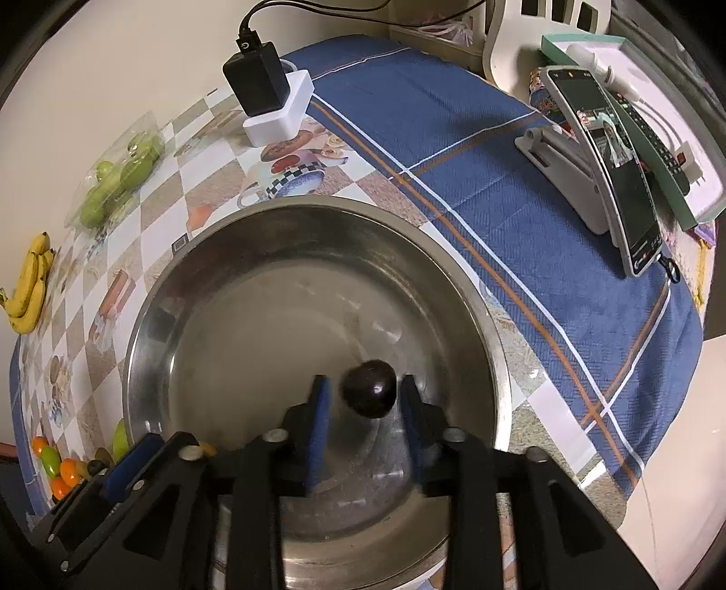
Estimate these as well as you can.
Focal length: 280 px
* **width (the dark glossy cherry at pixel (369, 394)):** 0.025 meters.
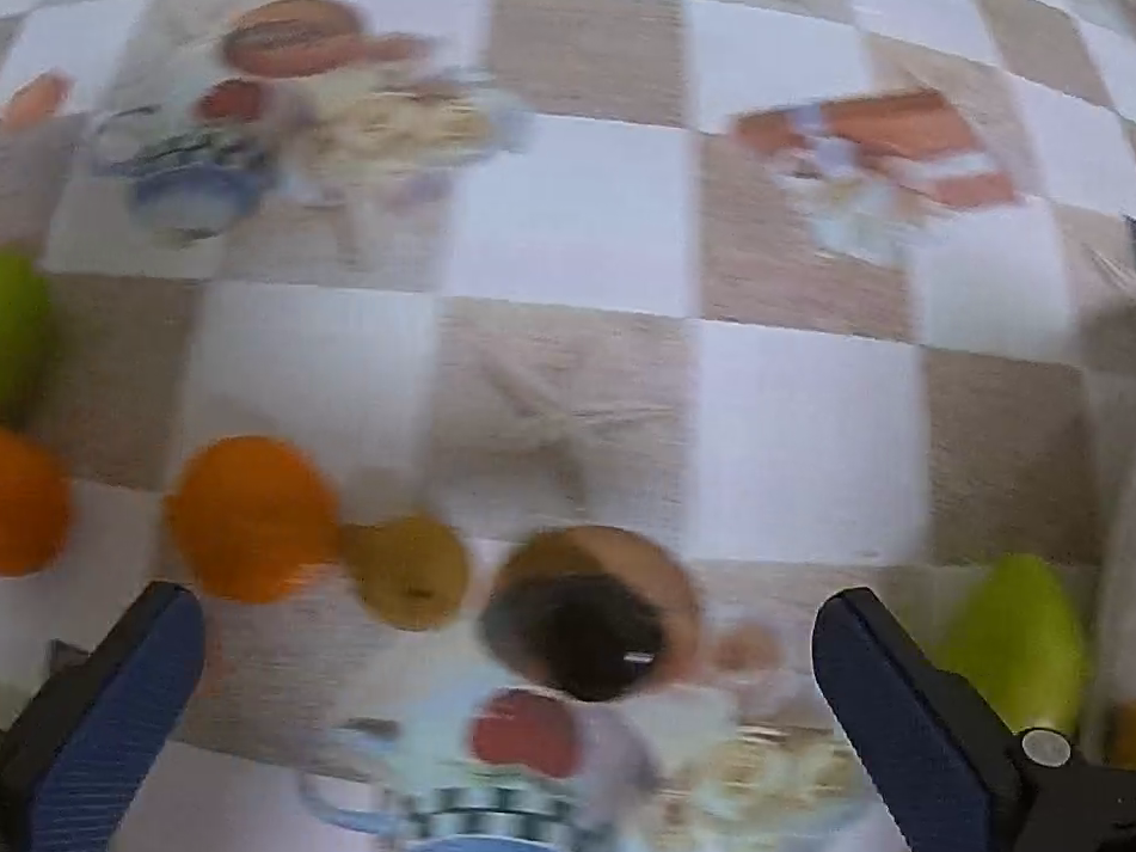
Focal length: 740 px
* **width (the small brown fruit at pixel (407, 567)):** 0.026 meters.
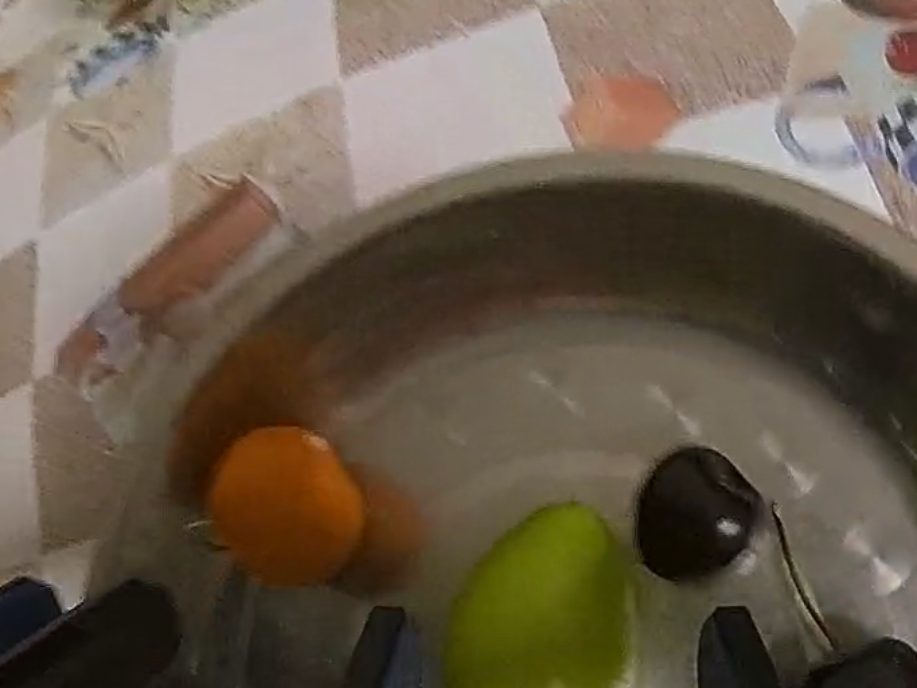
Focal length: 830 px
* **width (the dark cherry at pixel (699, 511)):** 0.028 meters.
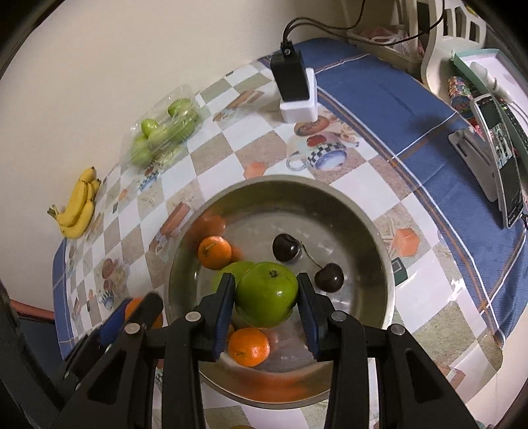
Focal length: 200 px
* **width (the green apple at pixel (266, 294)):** 0.032 meters.
